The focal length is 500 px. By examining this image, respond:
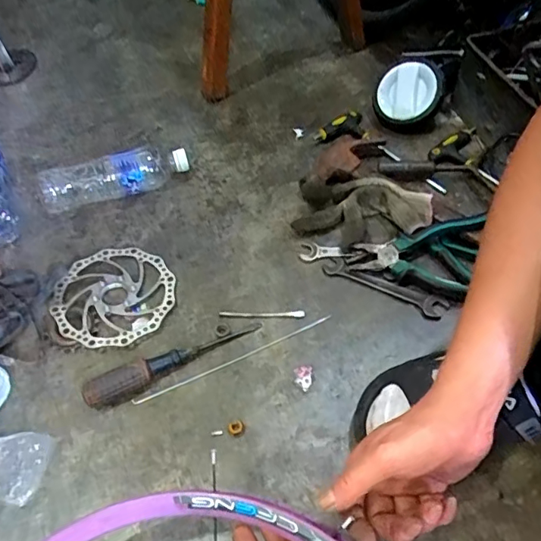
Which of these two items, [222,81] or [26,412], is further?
[222,81]

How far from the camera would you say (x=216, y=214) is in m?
0.722

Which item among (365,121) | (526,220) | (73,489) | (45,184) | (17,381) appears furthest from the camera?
(365,121)

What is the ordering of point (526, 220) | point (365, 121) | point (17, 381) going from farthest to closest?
point (365, 121), point (17, 381), point (526, 220)

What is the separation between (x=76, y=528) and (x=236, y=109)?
66.6 centimetres

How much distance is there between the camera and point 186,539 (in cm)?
49.5

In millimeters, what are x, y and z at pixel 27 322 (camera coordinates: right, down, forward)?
(-308, 66, 636)

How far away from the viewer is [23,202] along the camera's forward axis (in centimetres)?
75.5

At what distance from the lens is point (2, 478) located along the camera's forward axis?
52.9cm

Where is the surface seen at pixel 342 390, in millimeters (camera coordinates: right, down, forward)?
(82, 137, 571)

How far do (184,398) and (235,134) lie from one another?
447 millimetres

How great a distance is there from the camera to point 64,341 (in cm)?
60.2

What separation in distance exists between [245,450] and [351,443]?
11.4 centimetres

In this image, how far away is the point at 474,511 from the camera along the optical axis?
492 mm

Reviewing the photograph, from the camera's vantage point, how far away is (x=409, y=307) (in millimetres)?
614

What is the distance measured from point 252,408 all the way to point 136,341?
162mm

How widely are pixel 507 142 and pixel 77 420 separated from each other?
0.666 m

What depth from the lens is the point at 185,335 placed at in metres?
0.621

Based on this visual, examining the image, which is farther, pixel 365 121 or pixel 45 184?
pixel 365 121

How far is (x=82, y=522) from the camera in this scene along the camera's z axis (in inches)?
15.80

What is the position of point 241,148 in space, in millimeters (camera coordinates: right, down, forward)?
(-47, -196, 801)

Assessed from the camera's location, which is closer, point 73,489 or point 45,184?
point 73,489

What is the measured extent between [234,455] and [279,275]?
23.5cm
